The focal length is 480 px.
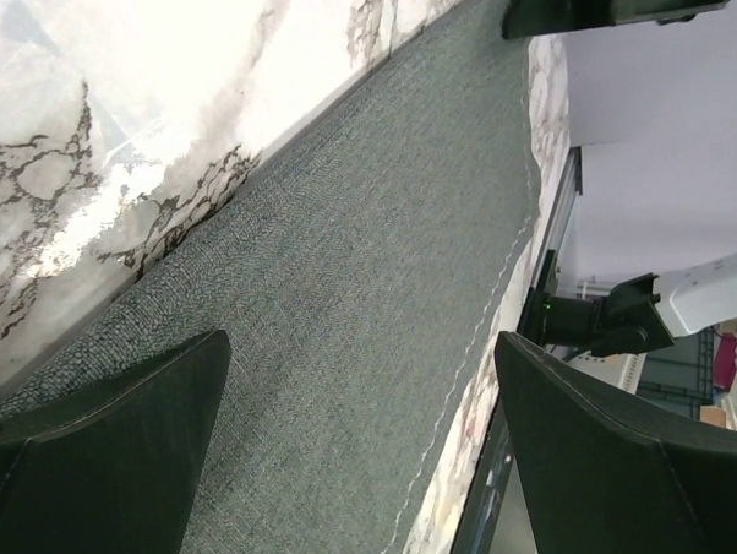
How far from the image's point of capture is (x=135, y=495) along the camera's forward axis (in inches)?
3.71

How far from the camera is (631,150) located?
0.712 metres

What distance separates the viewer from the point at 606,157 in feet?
2.414

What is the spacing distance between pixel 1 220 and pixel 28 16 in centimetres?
4.3

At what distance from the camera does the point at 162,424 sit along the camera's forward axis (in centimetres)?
10.5

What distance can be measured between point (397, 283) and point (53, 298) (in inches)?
6.83

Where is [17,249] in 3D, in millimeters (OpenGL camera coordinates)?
(-76, 6, -104)

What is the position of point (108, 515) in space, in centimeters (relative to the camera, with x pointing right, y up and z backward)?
(-4.6, -4.2, -8.5)

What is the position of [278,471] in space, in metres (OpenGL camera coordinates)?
(-0.035, -0.077, -0.189)

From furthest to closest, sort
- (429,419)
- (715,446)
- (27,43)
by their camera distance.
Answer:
(429,419) > (27,43) > (715,446)

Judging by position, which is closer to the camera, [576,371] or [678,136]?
[576,371]

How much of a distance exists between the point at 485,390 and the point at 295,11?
36.3 cm

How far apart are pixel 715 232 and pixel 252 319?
865 millimetres

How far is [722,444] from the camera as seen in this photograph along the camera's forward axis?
6.1cm

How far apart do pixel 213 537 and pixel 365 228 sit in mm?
138

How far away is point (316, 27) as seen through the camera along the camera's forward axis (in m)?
0.182

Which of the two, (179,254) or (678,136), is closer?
(179,254)

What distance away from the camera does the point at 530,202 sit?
0.510 metres

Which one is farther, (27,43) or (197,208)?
(197,208)

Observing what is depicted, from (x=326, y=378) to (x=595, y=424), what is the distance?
14.5 cm

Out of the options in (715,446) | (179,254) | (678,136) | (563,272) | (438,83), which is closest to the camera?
(715,446)

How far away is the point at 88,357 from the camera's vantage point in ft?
0.375

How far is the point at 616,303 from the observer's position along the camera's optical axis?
54.6cm
